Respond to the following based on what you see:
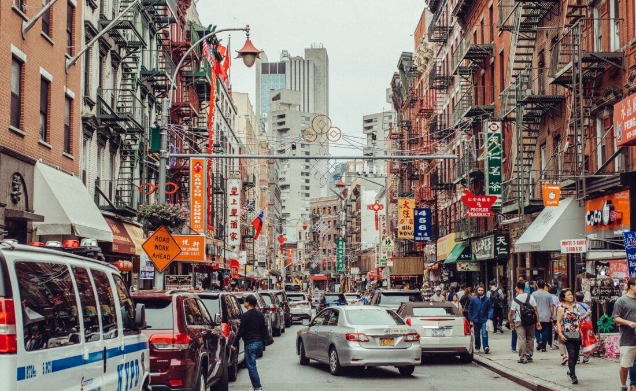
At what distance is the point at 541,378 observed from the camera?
15938 millimetres

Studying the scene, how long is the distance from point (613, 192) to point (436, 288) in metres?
6.59

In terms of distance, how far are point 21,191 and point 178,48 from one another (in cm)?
2416

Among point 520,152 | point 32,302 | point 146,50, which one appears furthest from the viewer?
point 146,50

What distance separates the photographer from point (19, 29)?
21.3 m

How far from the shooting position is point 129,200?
32.1m

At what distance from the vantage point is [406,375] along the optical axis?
17500 mm

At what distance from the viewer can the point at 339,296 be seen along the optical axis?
40875mm

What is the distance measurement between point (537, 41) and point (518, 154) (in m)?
4.90

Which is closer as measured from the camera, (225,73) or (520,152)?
(520,152)

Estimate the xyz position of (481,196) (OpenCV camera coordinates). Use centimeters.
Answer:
(669, 6, 3338)

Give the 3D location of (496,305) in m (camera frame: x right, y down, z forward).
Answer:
(6.46, 3.99, 29.64)

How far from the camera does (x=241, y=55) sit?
23.1 metres

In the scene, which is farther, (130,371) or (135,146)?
(135,146)

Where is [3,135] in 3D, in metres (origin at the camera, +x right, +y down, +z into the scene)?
(-7.76, -1.49, 20.20)

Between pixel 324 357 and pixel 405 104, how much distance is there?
172 feet

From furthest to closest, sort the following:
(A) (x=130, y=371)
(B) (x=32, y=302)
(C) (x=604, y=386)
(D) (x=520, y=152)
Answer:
(D) (x=520, y=152) → (C) (x=604, y=386) → (A) (x=130, y=371) → (B) (x=32, y=302)

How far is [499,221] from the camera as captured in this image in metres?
37.6

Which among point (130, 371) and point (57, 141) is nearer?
point (130, 371)

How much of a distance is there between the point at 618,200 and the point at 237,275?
3427cm

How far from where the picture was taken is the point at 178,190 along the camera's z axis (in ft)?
145

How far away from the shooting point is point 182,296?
39.4 feet

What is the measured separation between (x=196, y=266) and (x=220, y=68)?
55.9 ft
